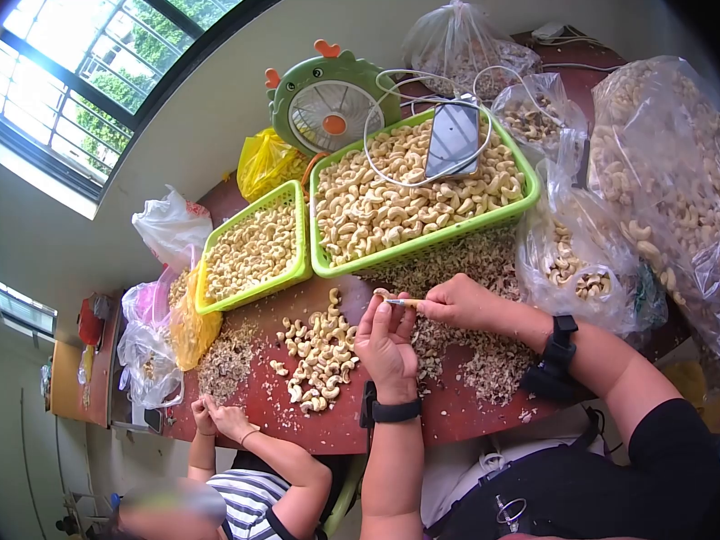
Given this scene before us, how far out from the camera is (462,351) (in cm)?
35.7

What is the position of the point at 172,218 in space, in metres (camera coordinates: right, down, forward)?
(-0.613, -0.179, 0.760)

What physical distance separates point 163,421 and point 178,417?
0.319ft

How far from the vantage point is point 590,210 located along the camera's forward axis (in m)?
0.286

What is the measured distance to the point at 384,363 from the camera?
0.316 m

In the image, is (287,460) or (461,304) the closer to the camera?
(461,304)

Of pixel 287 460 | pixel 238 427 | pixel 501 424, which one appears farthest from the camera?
pixel 238 427

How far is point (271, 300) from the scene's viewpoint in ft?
1.876

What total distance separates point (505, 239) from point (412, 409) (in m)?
0.254

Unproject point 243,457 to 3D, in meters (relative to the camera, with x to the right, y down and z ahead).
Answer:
(-0.273, 0.446, 0.513)

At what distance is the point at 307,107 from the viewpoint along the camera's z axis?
1.732 ft

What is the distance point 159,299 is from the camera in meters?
0.782

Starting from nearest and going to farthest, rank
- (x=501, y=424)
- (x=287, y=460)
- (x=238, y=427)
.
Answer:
(x=501, y=424) → (x=287, y=460) → (x=238, y=427)

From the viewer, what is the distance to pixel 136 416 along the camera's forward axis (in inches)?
45.38

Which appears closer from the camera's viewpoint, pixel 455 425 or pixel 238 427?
pixel 455 425

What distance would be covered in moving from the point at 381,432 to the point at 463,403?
117 mm

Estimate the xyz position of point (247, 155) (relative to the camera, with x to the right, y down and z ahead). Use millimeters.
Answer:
(-299, -315, 669)

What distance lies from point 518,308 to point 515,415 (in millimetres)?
145

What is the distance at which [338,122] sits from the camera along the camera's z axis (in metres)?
0.473

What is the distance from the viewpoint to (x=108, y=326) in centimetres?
134.2

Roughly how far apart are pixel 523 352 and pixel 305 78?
1.799 feet

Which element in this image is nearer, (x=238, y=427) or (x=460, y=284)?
(x=460, y=284)

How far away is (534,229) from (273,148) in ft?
1.925
